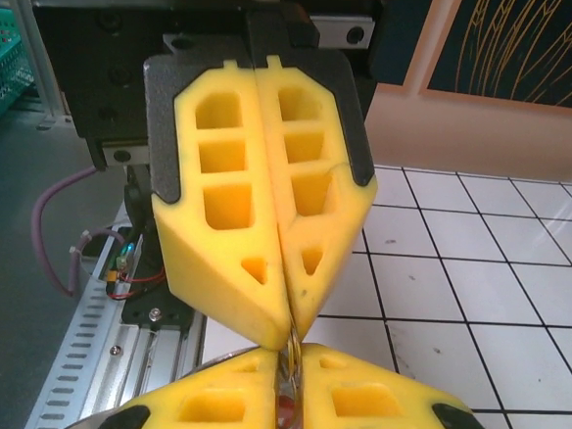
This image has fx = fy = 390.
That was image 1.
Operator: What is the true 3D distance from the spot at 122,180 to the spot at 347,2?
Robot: 0.495 metres
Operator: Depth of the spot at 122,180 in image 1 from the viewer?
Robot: 0.549 metres
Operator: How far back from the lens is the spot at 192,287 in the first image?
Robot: 0.088 metres
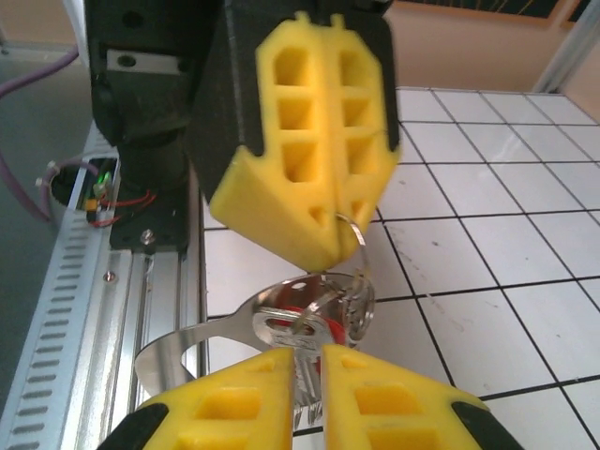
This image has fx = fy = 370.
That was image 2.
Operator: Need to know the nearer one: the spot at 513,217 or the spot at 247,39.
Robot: the spot at 247,39
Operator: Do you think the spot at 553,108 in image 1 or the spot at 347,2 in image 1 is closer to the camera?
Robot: the spot at 347,2 in image 1
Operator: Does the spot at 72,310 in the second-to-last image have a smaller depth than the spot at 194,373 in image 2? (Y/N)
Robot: N
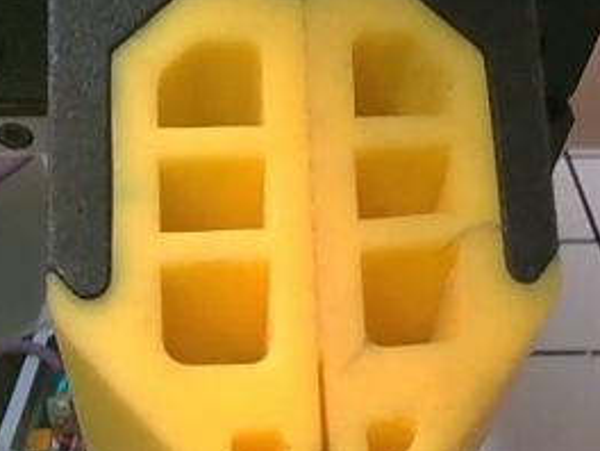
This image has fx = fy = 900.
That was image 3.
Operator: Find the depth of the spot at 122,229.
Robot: 0.088 metres
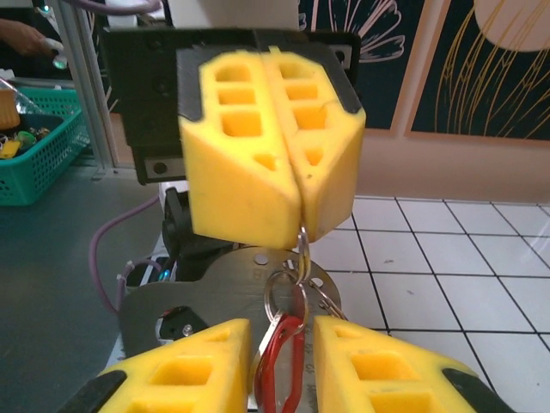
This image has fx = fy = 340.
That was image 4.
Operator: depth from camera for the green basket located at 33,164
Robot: 0.554 metres
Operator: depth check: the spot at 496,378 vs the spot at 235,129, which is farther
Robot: the spot at 496,378
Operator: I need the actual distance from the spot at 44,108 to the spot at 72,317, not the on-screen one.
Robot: 0.579 metres
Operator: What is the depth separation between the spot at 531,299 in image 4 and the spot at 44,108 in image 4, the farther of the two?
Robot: 0.285 metres
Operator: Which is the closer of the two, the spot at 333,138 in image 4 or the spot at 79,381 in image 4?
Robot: the spot at 333,138 in image 4
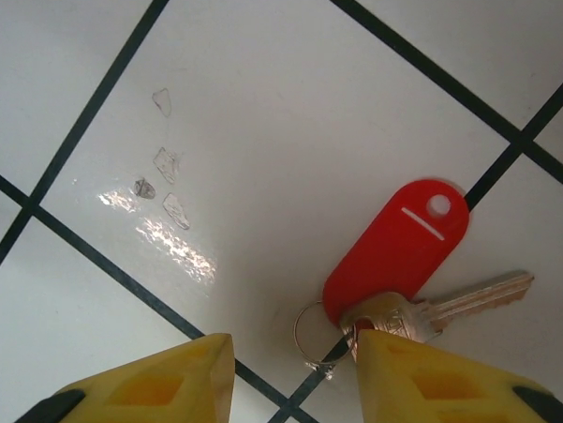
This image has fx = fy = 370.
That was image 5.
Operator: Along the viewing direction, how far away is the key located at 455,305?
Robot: 0.102 metres
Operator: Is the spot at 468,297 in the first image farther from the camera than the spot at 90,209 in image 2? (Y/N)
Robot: Y
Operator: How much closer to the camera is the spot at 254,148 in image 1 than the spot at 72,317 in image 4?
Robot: 0.332 metres
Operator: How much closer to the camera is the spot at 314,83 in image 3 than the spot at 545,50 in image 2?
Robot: 0.634 metres
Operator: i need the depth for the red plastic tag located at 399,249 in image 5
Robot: 0.100 metres
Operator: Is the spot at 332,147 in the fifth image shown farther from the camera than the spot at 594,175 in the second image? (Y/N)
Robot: N
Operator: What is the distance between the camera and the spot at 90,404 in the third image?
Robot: 0.090 metres
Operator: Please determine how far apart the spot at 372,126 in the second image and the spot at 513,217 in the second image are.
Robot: 0.437 metres
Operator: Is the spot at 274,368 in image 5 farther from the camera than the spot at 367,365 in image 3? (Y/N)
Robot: Y
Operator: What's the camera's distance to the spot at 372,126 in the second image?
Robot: 0.104 metres
